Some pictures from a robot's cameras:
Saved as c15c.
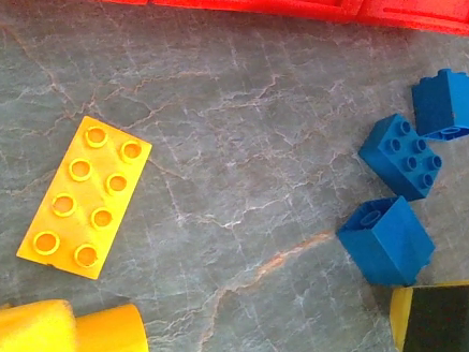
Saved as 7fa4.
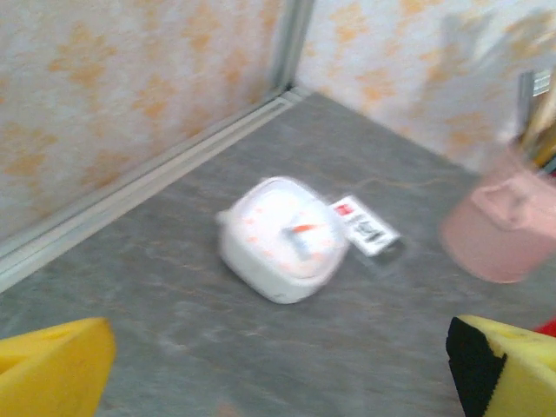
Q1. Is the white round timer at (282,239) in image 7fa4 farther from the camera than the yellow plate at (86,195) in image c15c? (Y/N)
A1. Y

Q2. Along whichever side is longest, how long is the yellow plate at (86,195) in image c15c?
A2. approx. 0.063 meters

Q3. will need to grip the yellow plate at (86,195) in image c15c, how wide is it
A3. approx. 0.032 meters

